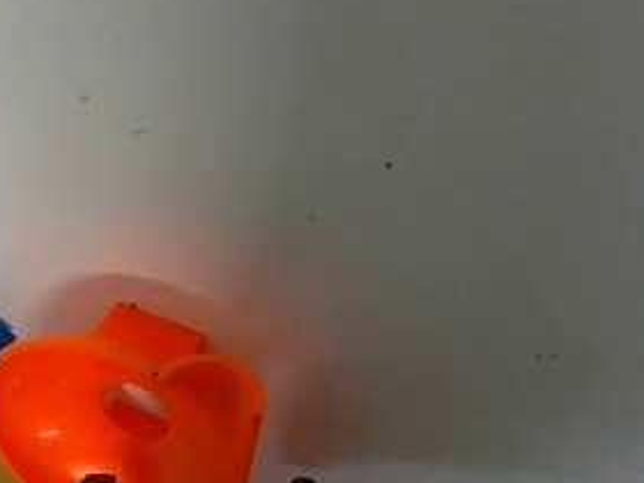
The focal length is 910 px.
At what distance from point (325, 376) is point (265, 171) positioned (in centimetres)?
3.5

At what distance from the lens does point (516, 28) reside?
0.104 m

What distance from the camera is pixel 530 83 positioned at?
107 mm

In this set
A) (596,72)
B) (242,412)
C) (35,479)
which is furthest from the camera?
(35,479)

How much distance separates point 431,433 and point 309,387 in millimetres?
20

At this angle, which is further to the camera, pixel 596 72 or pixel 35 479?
pixel 35 479

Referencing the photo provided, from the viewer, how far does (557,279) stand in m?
0.119

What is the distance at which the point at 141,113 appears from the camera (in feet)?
0.411

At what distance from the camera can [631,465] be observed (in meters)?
0.131

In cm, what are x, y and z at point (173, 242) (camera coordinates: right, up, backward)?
(-2.2, 0.0, -13.5)

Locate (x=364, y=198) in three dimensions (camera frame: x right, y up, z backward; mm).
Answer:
(5, 5, -121)

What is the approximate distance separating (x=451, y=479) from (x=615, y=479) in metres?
0.024

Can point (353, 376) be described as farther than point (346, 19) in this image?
Yes

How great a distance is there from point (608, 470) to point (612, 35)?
0.063 meters

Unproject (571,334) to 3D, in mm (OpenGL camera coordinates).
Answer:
(32, -13, -122)

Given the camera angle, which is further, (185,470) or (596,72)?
(185,470)

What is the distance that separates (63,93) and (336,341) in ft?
0.174

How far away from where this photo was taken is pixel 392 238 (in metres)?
0.123

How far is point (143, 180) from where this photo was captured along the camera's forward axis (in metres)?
0.131

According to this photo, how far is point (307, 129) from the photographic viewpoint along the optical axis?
11.9 cm

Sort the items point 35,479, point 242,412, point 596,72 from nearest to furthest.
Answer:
1. point 596,72
2. point 242,412
3. point 35,479

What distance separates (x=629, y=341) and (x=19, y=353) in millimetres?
86

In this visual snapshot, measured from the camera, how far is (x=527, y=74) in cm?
10.7
